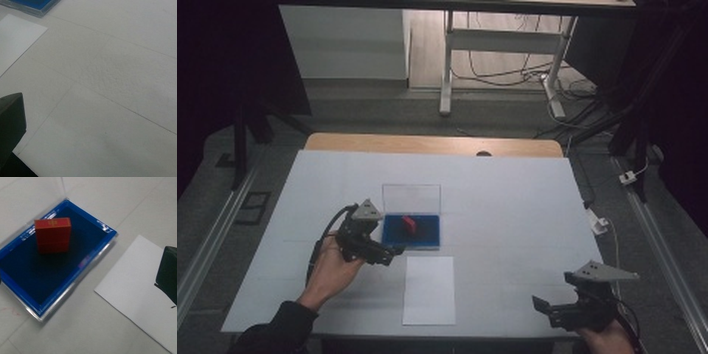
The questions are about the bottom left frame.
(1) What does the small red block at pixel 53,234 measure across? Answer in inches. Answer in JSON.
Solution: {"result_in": 1.3}
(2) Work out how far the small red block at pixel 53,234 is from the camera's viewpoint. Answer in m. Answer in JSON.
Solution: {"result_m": 0.155}
